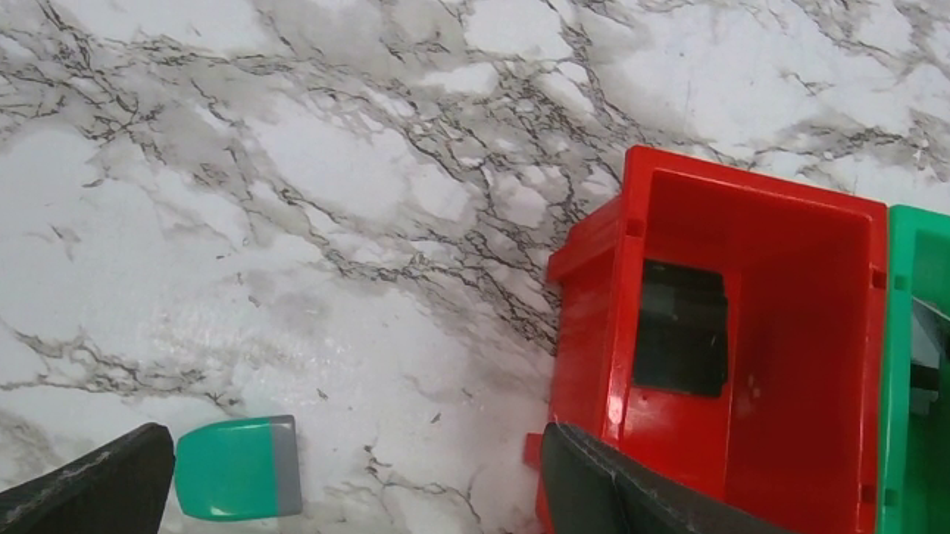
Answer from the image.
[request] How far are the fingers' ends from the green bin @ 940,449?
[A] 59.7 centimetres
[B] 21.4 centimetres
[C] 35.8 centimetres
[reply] [C] 35.8 centimetres
